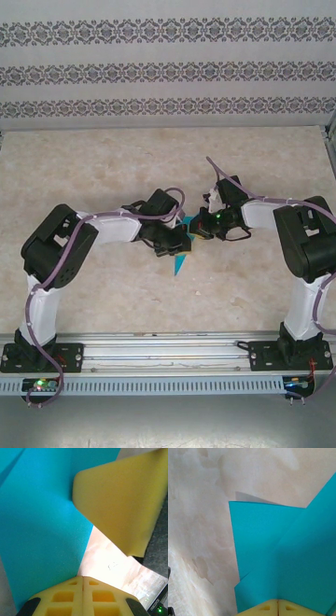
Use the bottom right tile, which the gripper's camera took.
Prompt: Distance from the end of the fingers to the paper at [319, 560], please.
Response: About 42 mm straight-line.

